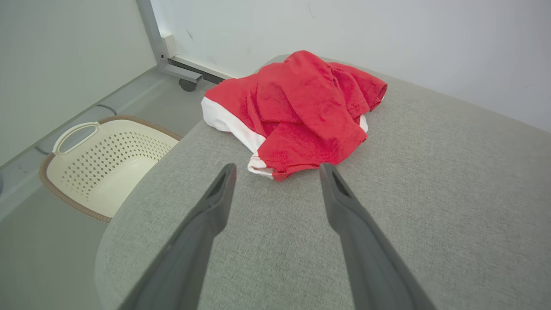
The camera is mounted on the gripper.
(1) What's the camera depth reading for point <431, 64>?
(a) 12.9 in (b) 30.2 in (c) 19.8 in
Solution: c
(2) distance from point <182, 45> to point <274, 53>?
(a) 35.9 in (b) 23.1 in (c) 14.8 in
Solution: c
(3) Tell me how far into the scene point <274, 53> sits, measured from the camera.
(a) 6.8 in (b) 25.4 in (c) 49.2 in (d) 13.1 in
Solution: b
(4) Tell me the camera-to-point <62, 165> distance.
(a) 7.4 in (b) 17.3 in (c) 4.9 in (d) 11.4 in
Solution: b
